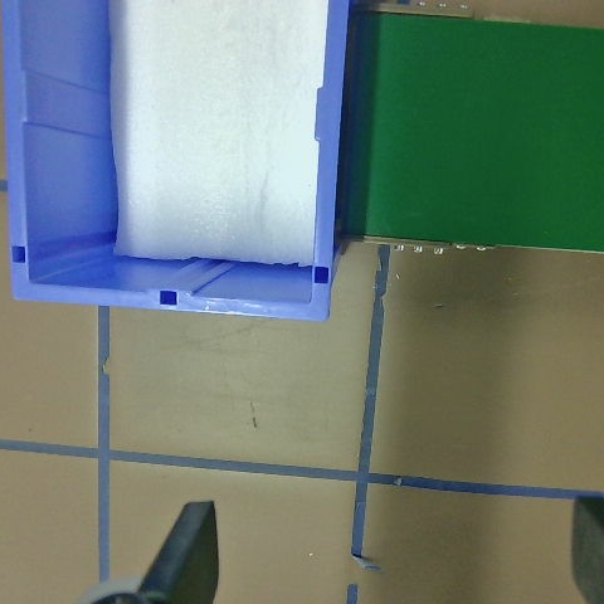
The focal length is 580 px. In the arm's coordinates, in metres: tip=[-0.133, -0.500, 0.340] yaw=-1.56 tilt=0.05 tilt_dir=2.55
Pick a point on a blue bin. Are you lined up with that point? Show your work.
Blue bin: pixel (62, 185)
Spot straight below the gripper: (373, 308)
Error right in the image ≈ -0.210 m
Error up in the image ≈ 0.105 m
Image right, in the arm's axes = (cos(yaw), sin(yaw)) = (cos(-1.56), sin(-1.56)) = (0.011, -1.000)
Image up, in the arm's axes = (-sin(yaw), cos(yaw)) = (1.000, 0.011)
Move = error right × image right + error up × image up = -0.210 × (0.011, -1.000) + 0.105 × (1.000, 0.011) = (0.103, 0.211) m
Goal = tip + move = (-0.133, -0.500) + (0.103, 0.211) = (-0.030, -0.289) m
Length of the move = √(0.103² + 0.211²) = 0.235 m
Lined up (within 0.02 m)? 0.235 ≥ 0.02, so no
